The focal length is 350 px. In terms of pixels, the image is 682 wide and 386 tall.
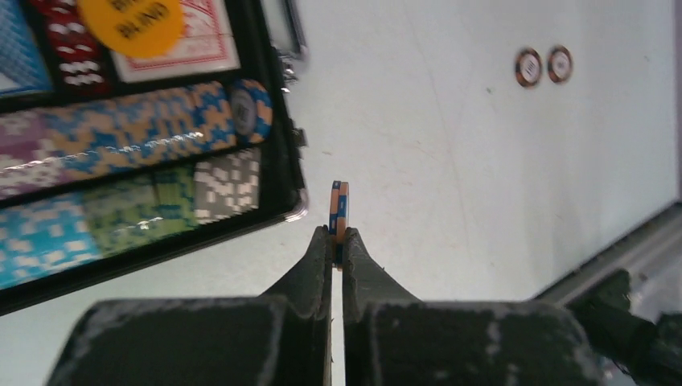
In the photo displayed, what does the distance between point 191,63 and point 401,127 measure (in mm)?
175

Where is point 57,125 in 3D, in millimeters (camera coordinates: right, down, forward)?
(-138, -33, 165)

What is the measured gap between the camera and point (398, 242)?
0.317 metres

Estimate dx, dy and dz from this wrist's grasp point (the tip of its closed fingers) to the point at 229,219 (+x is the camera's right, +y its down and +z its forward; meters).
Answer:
(-0.070, -0.002, 0.068)

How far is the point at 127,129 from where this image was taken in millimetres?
176

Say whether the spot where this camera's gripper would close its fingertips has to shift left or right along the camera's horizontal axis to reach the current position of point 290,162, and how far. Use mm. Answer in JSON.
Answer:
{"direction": "left", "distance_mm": 32}

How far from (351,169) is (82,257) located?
0.188 metres

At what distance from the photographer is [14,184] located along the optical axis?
0.163 metres

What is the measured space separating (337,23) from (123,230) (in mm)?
207

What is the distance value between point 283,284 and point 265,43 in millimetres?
173

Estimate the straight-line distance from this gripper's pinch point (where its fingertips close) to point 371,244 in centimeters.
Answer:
16.0

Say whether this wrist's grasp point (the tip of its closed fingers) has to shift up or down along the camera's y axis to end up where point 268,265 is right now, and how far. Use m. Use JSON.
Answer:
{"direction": "down", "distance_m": 0.037}

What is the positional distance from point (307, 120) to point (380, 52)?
0.087 meters

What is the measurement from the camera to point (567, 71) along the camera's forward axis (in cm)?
39.0

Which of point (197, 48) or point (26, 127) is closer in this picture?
point (26, 127)

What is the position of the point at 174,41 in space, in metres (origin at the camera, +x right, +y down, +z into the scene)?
(-0.097, -0.088, 0.197)

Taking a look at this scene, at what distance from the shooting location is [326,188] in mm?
280

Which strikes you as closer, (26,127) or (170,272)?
(26,127)

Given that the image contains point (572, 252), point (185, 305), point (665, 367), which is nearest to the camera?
point (185, 305)

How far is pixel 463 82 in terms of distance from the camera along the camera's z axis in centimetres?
32.8

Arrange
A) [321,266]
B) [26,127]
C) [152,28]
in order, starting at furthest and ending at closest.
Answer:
[152,28] > [26,127] > [321,266]

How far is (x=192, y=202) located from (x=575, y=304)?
1.553 feet

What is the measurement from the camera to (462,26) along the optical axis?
32.1cm

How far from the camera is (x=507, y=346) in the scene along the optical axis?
31 mm

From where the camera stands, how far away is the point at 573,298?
17.14 inches

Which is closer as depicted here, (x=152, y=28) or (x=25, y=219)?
(x=25, y=219)

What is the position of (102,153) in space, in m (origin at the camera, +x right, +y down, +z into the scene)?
(-0.122, -0.020, 0.174)
